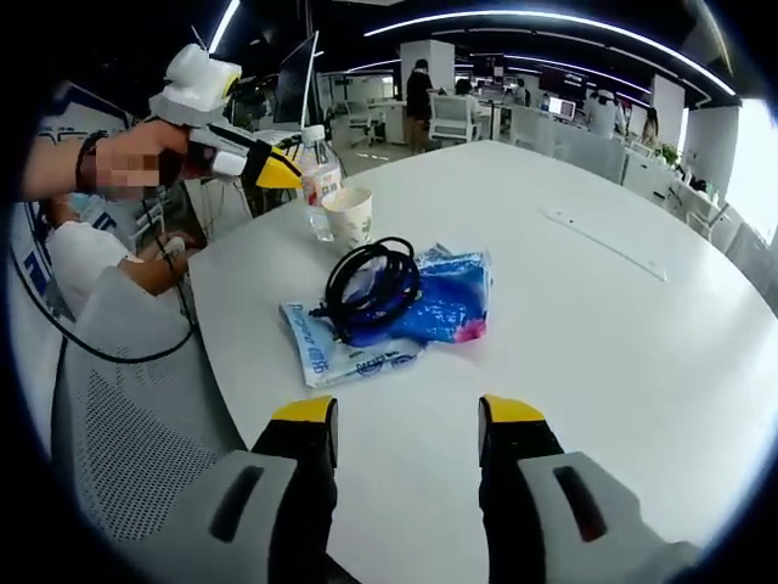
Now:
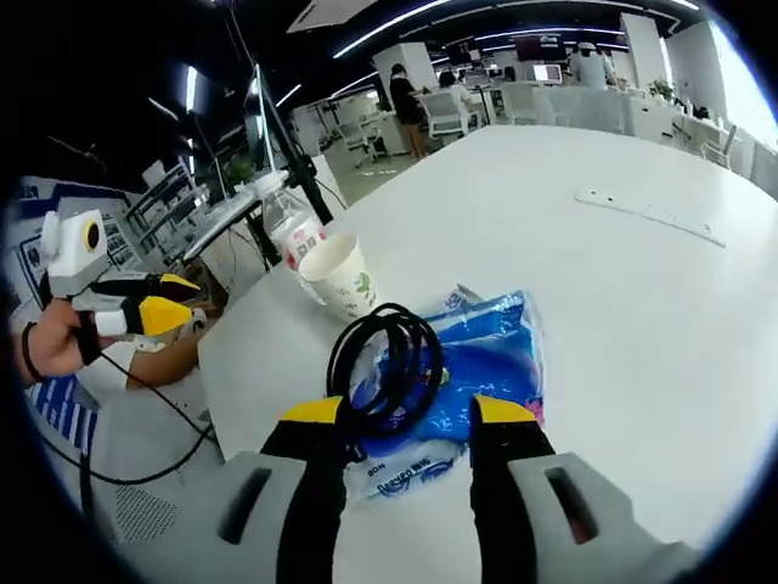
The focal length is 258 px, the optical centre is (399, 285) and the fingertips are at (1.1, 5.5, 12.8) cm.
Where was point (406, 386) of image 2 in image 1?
[389, 296]
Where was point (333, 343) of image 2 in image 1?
[336, 262]
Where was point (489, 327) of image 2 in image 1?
[455, 269]
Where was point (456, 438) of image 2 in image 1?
[420, 337]
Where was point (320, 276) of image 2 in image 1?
[340, 209]
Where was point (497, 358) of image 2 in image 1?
[458, 287]
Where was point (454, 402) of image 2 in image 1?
[422, 311]
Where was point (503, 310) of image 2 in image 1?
[469, 261]
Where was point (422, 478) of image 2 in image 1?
[392, 363]
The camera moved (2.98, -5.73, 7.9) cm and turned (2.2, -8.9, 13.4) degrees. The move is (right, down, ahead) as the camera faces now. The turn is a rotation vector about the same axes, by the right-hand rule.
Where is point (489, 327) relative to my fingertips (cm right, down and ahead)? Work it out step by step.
Match in image 1: (455, 269)
Lens distortion: small
Without the rotation = (455, 269) rotated by (-2.2, 8.9, -13.4) degrees = (494, 260)
Disparity in y = 260 - 327 = -67 px
Pixels from centre = 260 - 285 = -25 px
Depth = (focal length × move down - pixels from centre × move ahead) / disparity = (258 × (-5.73) - (-25) × 7.9) / (-67) = (-1478.34 - (-197.5)) / (-67) = -1280.84 / (-67) = 19.1 cm
Right of the camera ≈ 7.0 cm
Down from the camera ≈ 3.3 cm
Offset = (right, down, depth) - fingertips = (7.0, 3.3, 19.1) - (1.1, 5.5, 12.8) = (5.9, -2.2, 6.3) cm
Between the fingers? no
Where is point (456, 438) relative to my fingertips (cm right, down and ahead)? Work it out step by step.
Match in image 1: (420, 337)
Lens distortion: too large to triangulate
Depth ≈ 14.8 cm
Right of the camera ≈ 3.8 cm
Down from the camera ≈ 10.3 cm
Offset = (right, down, depth) - fingertips = (3.8, 10.3, 14.8) - (1.1, 5.5, 12.8) = (2.7, 4.8, 2.0) cm
Between the fingers? no
